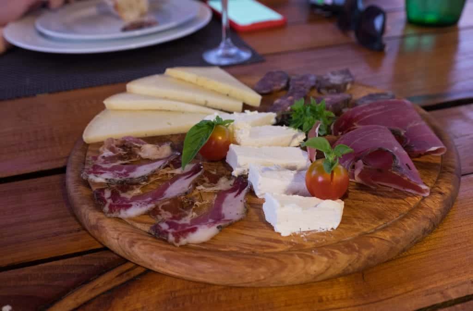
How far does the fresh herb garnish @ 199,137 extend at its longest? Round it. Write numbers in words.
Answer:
five centimetres
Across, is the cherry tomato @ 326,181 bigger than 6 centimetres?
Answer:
no
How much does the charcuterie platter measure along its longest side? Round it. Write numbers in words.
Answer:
twenty-nine centimetres
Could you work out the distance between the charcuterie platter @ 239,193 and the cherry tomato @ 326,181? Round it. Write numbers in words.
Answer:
seven centimetres
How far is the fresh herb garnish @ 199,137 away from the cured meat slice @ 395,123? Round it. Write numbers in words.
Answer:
seventeen centimetres
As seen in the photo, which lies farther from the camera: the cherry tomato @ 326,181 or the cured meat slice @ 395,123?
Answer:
the cured meat slice
